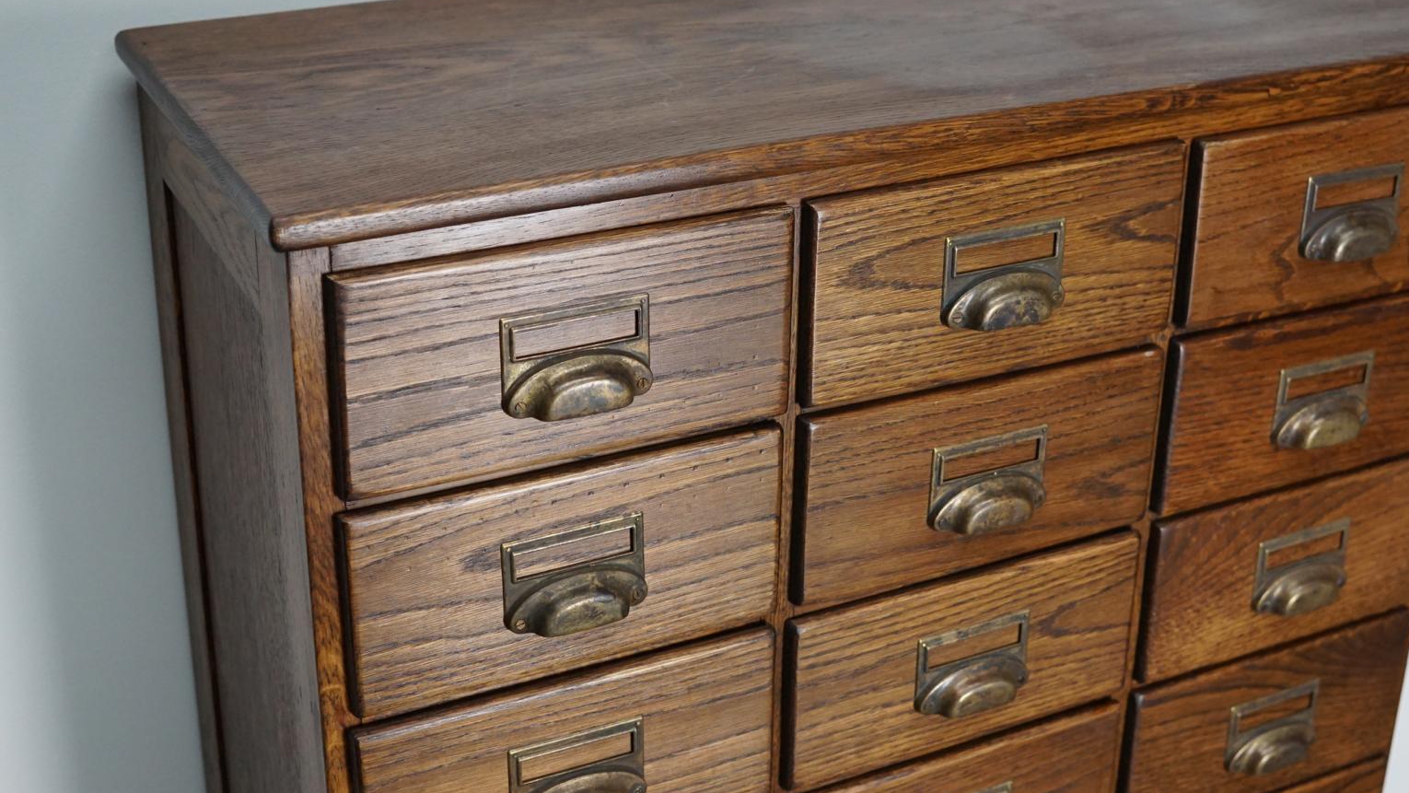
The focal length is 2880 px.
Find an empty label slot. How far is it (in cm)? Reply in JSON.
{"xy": [574, 332], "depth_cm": 161.1}
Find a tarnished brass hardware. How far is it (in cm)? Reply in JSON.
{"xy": [576, 365], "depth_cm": 161.5}
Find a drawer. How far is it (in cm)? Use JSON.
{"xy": [558, 348], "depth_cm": 160.9}
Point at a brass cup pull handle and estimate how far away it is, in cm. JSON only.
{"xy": [579, 387], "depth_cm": 161.0}
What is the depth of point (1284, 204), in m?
1.838
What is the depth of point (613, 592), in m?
1.678
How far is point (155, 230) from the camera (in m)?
1.843
